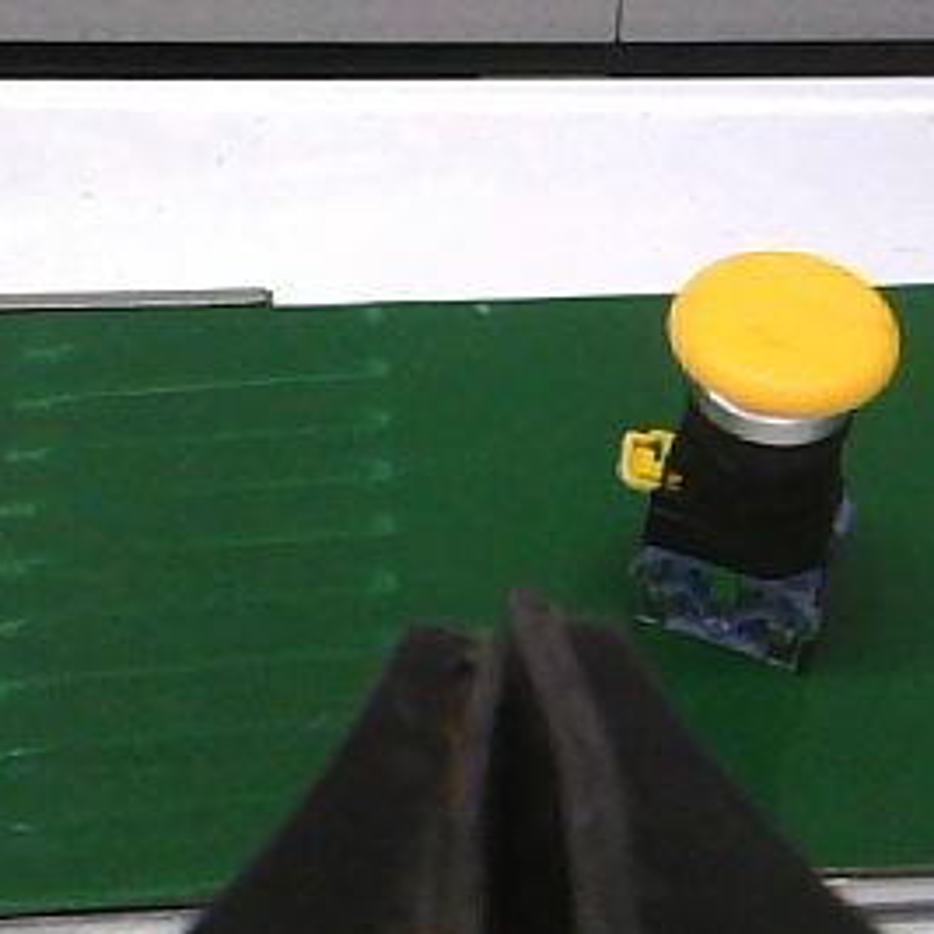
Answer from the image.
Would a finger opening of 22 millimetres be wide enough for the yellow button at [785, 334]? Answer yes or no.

No.

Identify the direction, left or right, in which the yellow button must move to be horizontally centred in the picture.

Left.

